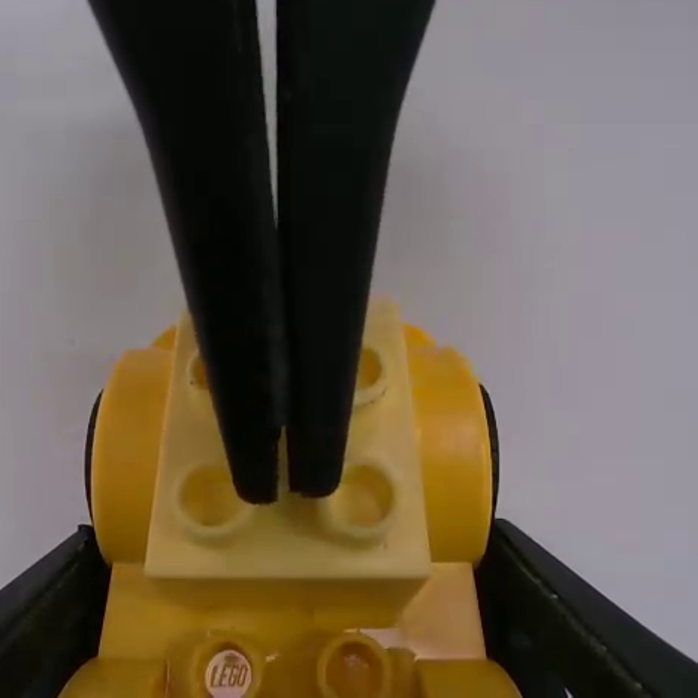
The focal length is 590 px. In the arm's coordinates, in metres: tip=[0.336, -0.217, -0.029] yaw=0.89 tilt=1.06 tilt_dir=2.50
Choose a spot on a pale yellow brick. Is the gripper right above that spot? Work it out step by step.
Pale yellow brick: pixel (284, 555)
Going straight down, the gripper lands at: (296, 556)
Error right in the picture: about 0.001 m
Error up in the picture: about -0.008 m
Picture right, in the arm's axes = (cos(yaw), sin(yaw)) = (cos(0.89), sin(0.89)) = (0.629, 0.777)
Picture up, in the arm's axes = (-sin(yaw), cos(yaw)) = (-0.777, 0.629)
Move = error right * picture right + error up * picture up = 0.001 * (0.629, 0.777) + (-0.008) * (-0.777, 0.629) = (0.007, -0.004) m
Target = tip + move = (0.336, -0.217) + (0.007, -0.004) = (0.343, -0.221) m
Distance to move = sqrt(0.007^2 + (-0.004)^2) = 0.008 m
Lined up (within 0.02 m)? 0.008 < 0.02, so yes
